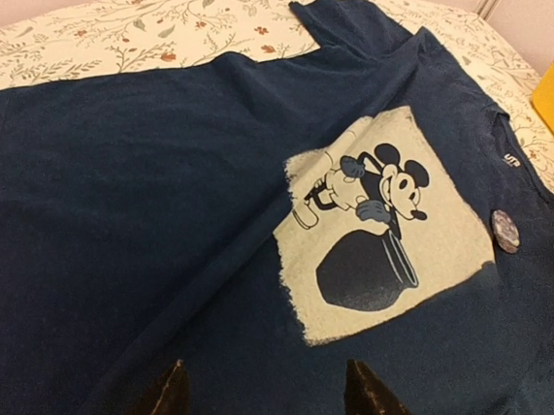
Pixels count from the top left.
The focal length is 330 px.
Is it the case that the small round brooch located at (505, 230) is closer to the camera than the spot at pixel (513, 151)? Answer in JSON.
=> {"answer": true}
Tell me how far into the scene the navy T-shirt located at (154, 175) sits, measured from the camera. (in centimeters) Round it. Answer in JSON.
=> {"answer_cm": 22}
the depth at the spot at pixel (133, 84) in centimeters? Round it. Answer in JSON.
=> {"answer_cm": 27}
